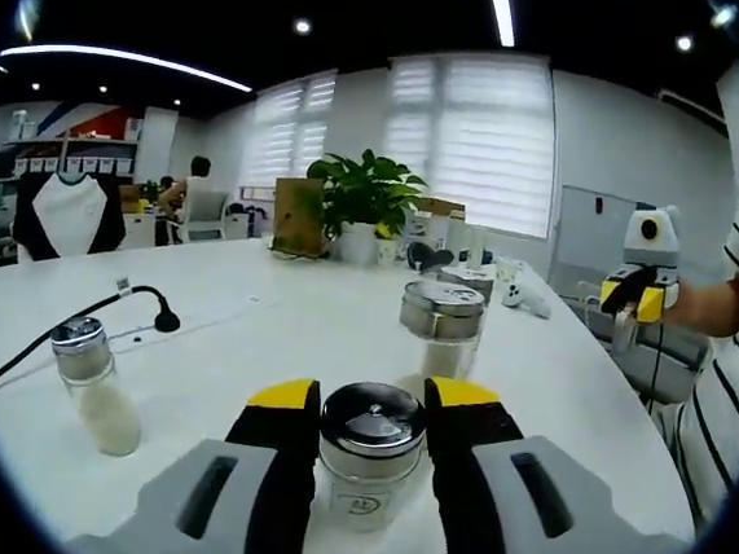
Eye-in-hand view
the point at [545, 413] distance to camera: 21 cm
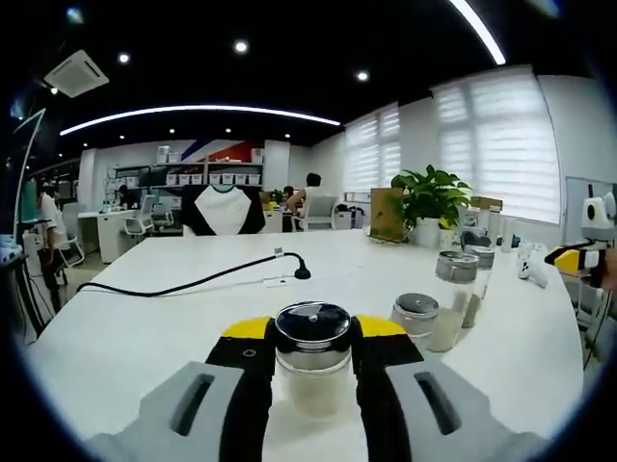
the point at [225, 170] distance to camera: 442 cm
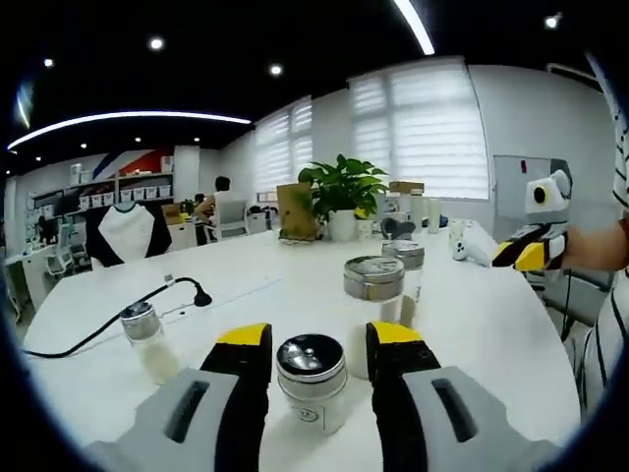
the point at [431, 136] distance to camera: 190 cm
